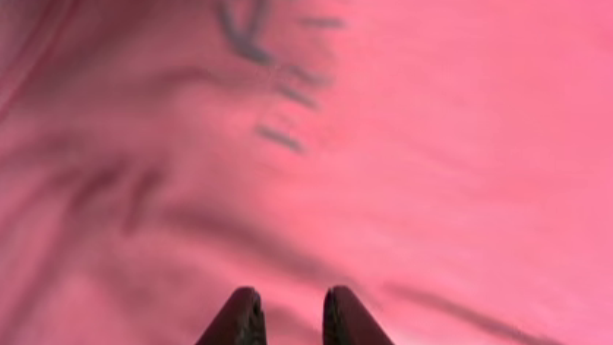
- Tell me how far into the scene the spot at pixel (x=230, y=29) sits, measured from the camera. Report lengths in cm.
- ~18.7 centimeters
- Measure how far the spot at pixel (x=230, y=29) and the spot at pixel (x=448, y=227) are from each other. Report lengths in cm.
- ~14.4 centimeters
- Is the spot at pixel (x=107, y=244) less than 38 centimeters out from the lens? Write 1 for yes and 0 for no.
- 1
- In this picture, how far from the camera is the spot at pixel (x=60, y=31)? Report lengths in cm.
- ~16.3 centimeters
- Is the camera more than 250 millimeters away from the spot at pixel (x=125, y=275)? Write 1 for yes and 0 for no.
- 0
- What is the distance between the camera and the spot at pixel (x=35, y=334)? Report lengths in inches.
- ~6.8 inches
